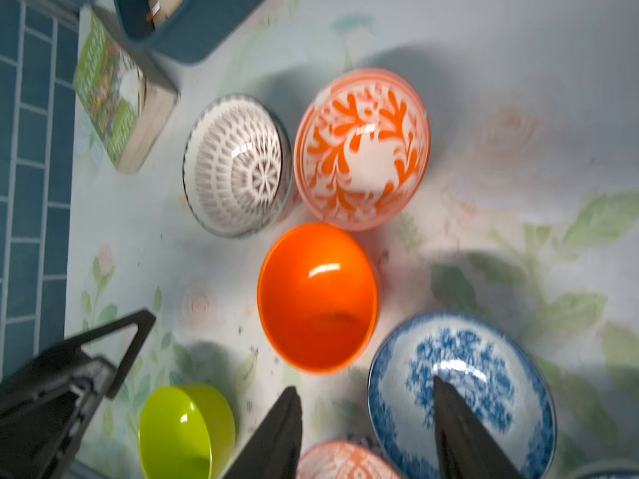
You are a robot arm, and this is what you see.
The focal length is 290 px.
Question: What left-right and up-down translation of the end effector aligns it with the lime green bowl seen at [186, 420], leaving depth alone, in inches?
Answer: Needs 8.1 inches left and 9.7 inches down to point at the lime green bowl seen at [186, 420].

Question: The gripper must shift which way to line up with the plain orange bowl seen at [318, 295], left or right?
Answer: Easy: left.

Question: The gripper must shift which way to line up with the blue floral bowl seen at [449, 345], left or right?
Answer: Right, no doubt.

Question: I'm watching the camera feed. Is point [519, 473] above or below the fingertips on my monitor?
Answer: Point [519, 473] appears below the fingertips in the photo.

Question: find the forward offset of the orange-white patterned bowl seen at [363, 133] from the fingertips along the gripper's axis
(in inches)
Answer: That'd be 8.3 inches.

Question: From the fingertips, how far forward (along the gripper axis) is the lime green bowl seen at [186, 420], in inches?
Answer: Approximately 5.7 inches.

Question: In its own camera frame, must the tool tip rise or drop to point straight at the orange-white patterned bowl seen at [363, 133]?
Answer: It's up.

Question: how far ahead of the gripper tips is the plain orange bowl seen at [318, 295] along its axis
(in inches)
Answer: Looks like 6.2 inches.

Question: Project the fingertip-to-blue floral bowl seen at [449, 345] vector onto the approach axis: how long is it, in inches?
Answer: 4.1 inches in the pointing direction.

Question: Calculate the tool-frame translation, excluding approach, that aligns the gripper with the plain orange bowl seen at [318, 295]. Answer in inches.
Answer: The alignment correction needed for the plain orange bowl seen at [318, 295] in gripper coordinates is 1.7 inches left and 3.4 inches down.

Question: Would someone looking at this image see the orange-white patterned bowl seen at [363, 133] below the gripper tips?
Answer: No.

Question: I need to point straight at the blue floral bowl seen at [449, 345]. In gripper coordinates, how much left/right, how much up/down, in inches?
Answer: To center the blue floral bowl seen at [449, 345] on the tool axis, the gripper moves 2.7 inches right and 3.5 inches down.

